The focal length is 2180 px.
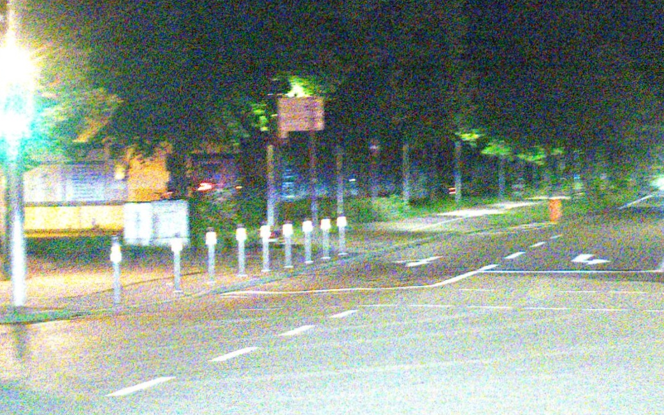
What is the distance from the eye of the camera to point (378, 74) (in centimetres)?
6105

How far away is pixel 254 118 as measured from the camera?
58.8 metres

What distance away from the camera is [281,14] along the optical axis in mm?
55781

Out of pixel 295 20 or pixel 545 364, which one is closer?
pixel 545 364

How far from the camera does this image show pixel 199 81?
2010 inches

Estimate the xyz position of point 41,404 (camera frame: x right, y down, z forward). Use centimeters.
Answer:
(-206, 139, 1562)

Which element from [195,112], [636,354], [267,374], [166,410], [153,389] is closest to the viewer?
[166,410]

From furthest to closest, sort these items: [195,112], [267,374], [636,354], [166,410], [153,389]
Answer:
[195,112], [636,354], [267,374], [153,389], [166,410]

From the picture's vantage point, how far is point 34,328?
25.4 metres

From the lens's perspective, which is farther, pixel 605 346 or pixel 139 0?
pixel 139 0

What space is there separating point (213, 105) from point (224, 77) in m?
3.77

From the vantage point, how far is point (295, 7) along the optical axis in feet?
184

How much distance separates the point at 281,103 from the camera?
53.3m

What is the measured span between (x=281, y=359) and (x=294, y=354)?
787 mm

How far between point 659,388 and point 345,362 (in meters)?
3.23

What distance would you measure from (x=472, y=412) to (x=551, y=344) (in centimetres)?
641

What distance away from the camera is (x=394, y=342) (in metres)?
21.0

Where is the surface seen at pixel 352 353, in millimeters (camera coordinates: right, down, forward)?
(181, 1309, 19692)

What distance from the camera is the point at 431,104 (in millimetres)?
62407

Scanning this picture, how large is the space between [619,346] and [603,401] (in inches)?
211

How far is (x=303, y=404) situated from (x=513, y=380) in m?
2.46

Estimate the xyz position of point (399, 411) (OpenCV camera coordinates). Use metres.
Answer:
(0.46, 1.38, 14.82)

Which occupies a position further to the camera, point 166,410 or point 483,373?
point 483,373
